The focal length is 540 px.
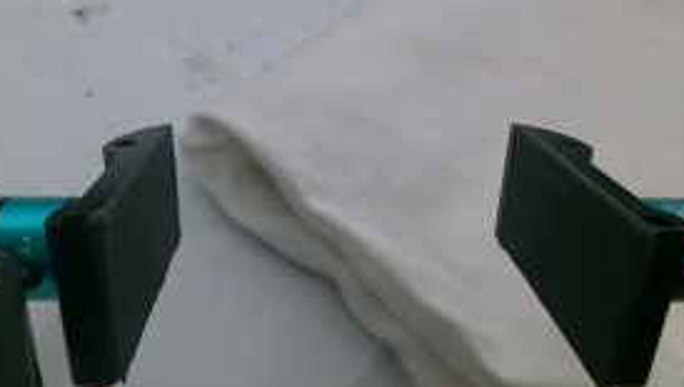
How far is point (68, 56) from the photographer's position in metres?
0.18

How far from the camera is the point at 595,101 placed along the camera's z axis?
0.724 feet

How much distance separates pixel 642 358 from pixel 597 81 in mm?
175

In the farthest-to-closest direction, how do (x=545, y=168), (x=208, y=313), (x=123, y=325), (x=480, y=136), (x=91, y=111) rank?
(x=480, y=136) > (x=91, y=111) > (x=208, y=313) > (x=545, y=168) > (x=123, y=325)

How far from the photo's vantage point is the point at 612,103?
0.22 metres

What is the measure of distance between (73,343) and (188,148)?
0.314 feet

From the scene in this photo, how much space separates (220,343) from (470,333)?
6.3 centimetres

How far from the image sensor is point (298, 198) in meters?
0.15

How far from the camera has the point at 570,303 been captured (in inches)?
3.54

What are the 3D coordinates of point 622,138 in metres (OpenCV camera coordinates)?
(0.104, -0.021, 0.211)

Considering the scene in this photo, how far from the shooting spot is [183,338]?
13.4 cm

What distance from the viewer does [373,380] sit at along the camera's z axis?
14.0 cm

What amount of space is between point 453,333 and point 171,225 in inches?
3.09

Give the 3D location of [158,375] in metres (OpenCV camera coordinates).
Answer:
(-0.044, 0.043, 0.128)

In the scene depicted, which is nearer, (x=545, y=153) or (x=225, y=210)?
(x=545, y=153)

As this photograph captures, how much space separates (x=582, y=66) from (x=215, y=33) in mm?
152

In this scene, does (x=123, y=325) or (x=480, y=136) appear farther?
(x=480, y=136)

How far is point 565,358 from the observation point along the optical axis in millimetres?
135

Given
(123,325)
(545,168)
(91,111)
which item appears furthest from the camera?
(91,111)

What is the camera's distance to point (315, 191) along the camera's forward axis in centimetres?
15.1

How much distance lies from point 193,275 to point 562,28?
19.7 centimetres

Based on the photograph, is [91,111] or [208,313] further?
[91,111]

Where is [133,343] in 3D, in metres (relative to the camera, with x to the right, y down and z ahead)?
(-0.031, 0.022, 0.080)
